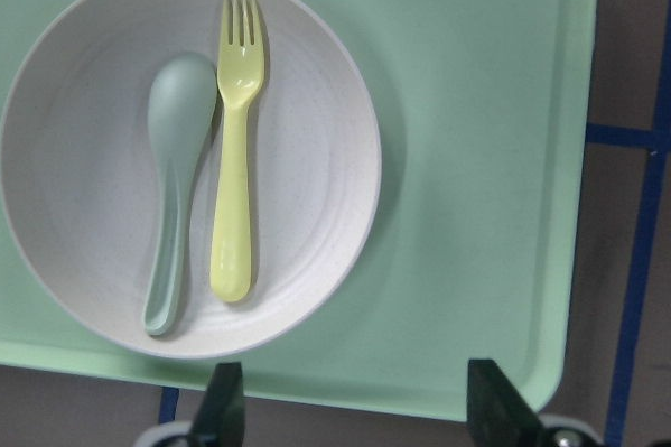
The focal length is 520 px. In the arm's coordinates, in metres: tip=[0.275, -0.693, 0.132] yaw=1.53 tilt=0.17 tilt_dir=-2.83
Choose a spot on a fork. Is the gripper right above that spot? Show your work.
Fork: at (241, 47)
Where the gripper would land: (352, 316)
Error right in the picture ≈ -0.055 m
Error up in the picture ≈ 0.145 m
Picture right, in the arm's axes = (cos(yaw), sin(yaw)) = (cos(1.53), sin(1.53)) = (0.041, 0.999)
Picture up, in the arm's axes = (-sin(yaw), cos(yaw)) = (-0.999, 0.041)
Move = error right * picture right + error up * picture up = -0.055 * (0.041, 0.999) + 0.145 * (-0.999, 0.041) = (-0.147, -0.049) m
Target = tip + move = (0.275, -0.693) + (-0.147, -0.049) = (0.128, -0.742) m
Length of the move = sqrt((-0.147)^2 + (-0.049)^2) = 0.155 m
Lined up (within 0.02 m)? 0.155 >= 0.02, so no
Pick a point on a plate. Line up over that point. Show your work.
Plate: at (77, 174)
Where the gripper would land: (352, 316)
Error right in the picture ≈ -0.148 m
Error up in the picture ≈ 0.081 m
Picture right, in the arm's axes = (cos(yaw), sin(yaw)) = (cos(1.53), sin(1.53)) = (0.041, 0.999)
Picture up, in the arm's axes = (-sin(yaw), cos(yaw)) = (-0.999, 0.041)
Move = error right * picture right + error up * picture up = -0.148 * (0.041, 0.999) + 0.081 * (-0.999, 0.041) = (-0.087, -0.145) m
Target = tip + move = (0.275, -0.693) + (-0.087, -0.145) = (0.188, -0.838) m
Length of the move = sqrt((-0.087)^2 + (-0.145)^2) = 0.169 m
Already lined up (within 0.02 m)? 0.169 >= 0.02, so no
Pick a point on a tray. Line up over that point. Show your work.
Tray: at (465, 25)
Where the gripper would land: (352, 316)
Error right in the picture ≈ 0.065 m
Error up in the picture ≈ 0.155 m
Picture right, in the arm's axes = (cos(yaw), sin(yaw)) = (cos(1.53), sin(1.53)) = (0.041, 0.999)
Picture up, in the arm's axes = (-sin(yaw), cos(yaw)) = (-0.999, 0.041)
Move = error right * picture right + error up * picture up = 0.065 * (0.041, 0.999) + 0.155 * (-0.999, 0.041) = (-0.152, 0.071) m
Target = tip + move = (0.275, -0.693) + (-0.152, 0.071) = (0.123, -0.622) m
Length of the move = sqrt((-0.152)^2 + 0.071^2) = 0.168 m
Already lined up (within 0.02 m)? 0.168 >= 0.02, so no
